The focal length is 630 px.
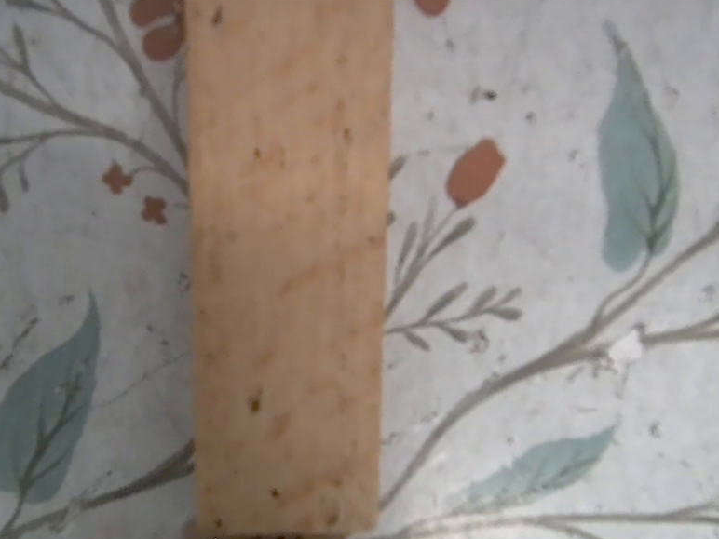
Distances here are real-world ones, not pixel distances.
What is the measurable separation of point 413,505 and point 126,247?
57 millimetres

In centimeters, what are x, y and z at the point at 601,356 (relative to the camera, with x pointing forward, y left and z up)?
(10.1, -3.5, -1.3)

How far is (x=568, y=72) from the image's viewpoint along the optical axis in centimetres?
9.5

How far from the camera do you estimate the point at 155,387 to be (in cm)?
8.8

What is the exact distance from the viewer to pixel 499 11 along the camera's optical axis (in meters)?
0.092

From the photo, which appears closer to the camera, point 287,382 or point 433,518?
point 287,382

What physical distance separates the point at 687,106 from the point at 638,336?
3.1 cm

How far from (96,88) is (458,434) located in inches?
2.79

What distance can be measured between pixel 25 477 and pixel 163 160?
0.161 feet

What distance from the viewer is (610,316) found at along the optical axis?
100mm

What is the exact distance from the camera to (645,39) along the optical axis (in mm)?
97

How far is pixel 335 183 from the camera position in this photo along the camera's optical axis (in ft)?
0.251

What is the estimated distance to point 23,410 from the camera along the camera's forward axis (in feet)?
0.279

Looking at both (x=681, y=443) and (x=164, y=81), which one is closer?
(x=164, y=81)

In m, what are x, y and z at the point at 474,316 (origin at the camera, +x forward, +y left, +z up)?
(0.096, -0.016, -0.007)

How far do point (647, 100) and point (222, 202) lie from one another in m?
0.063

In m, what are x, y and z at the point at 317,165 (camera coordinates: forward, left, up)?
(0.076, 0.006, 0.011)

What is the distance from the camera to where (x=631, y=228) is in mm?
99

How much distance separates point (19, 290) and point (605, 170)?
86 millimetres

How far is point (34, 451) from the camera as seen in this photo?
86mm
